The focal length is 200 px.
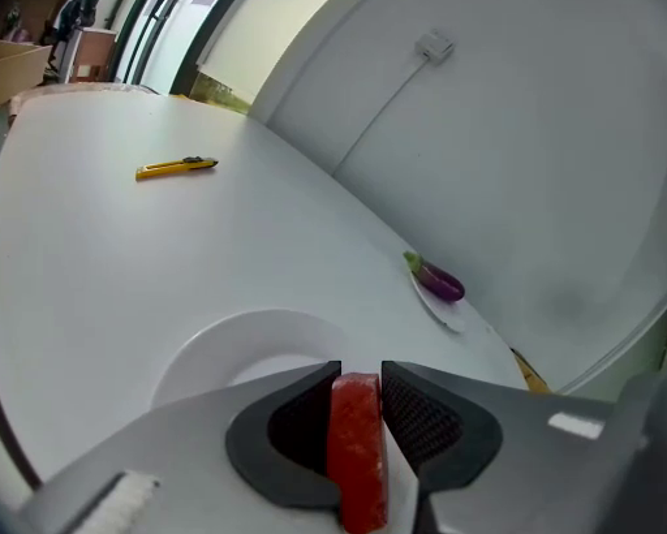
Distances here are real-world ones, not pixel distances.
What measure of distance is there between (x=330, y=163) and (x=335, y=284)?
1.584ft

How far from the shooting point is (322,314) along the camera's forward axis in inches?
6.37

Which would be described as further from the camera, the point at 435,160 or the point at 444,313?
the point at 435,160

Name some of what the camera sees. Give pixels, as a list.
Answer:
- small white plate (245, 340)

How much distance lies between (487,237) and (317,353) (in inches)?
24.76

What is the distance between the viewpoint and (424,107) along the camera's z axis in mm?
410

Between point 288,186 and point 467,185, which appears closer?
point 288,186

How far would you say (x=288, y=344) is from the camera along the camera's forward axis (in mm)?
117

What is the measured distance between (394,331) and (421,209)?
17.86 inches

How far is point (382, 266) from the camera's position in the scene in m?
0.294

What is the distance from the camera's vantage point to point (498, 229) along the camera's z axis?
475mm

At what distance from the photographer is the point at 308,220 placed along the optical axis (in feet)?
0.856

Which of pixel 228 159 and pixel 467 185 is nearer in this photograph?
pixel 228 159

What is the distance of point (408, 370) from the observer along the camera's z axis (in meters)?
0.079

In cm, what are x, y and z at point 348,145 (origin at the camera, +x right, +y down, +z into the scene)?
(3.7, -35.2, 51.6)

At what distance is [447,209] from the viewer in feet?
1.657

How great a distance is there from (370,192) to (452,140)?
27.7 cm

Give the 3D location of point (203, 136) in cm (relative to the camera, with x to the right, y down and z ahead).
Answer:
(-21.6, -21.3, 26.3)
